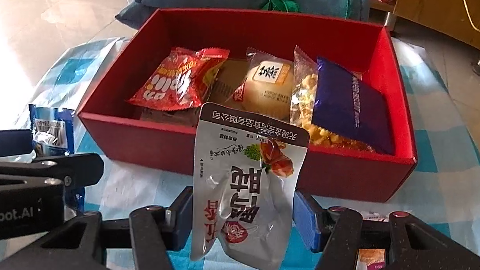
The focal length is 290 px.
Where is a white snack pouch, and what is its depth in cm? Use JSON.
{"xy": [249, 191], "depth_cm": 13.4}
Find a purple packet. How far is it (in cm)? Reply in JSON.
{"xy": [352, 107], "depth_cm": 22.5}
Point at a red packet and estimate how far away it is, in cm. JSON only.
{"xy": [179, 84], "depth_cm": 27.8}
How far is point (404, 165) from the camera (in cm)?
18.1
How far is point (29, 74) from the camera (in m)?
0.835
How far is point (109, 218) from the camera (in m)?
0.238
